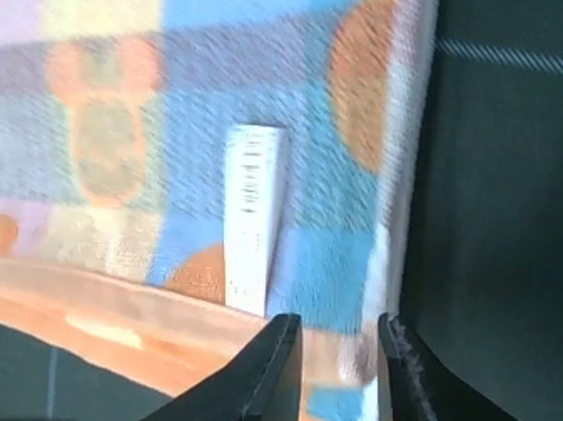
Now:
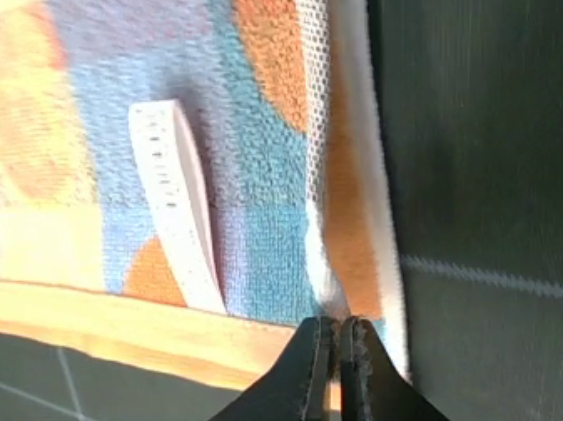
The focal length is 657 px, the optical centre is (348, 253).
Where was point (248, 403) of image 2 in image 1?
on the gripper
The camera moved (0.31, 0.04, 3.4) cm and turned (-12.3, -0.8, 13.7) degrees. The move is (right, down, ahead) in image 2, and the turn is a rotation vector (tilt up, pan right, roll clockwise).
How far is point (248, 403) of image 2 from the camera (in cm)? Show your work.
In image 1: it moves with the camera, so can't triangulate
Depth: about 9.2 cm
